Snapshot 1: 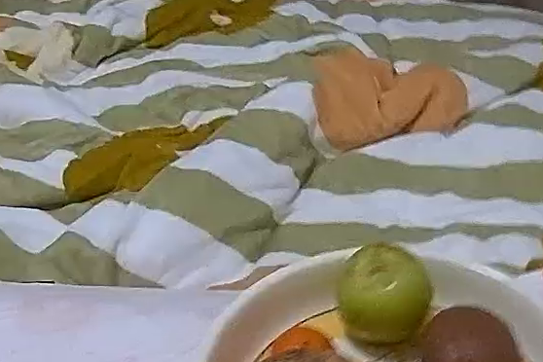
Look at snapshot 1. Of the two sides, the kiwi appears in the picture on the right.
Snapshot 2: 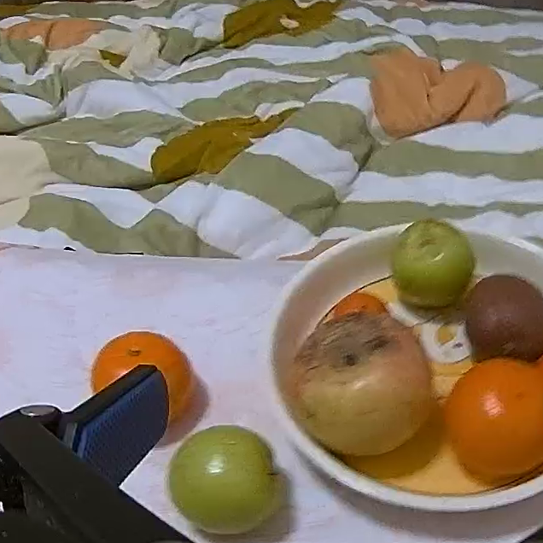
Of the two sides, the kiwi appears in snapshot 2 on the right.
